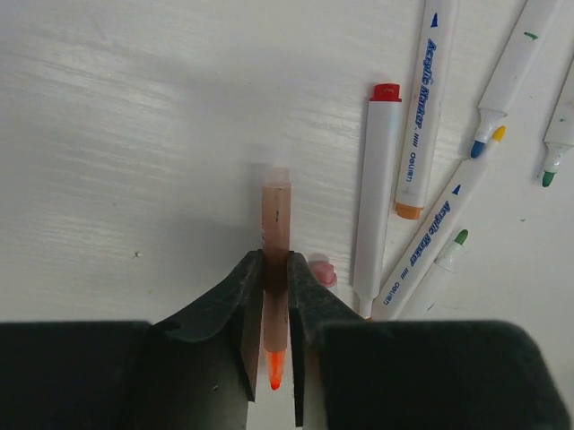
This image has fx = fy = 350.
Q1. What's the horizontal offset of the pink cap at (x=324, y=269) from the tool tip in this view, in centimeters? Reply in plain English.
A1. In the left-right direction, the pink cap at (x=324, y=269) is displaced from the claw by 2.2 centimeters right.

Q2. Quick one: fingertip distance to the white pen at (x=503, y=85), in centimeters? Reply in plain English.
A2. Distance from the claw tips to the white pen at (x=503, y=85) is estimated at 12.0 centimeters.

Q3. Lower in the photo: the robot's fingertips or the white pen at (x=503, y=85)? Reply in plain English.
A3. In the photo, the robot's fingertips appear lower than the white pen at (x=503, y=85).

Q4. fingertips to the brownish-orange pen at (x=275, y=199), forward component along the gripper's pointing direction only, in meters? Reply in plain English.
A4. Along the tool axis, the brownish-orange pen at (x=275, y=199) sits beyond the tool tip by 0.012 meters.

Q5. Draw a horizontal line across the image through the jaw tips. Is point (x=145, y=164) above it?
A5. Yes.

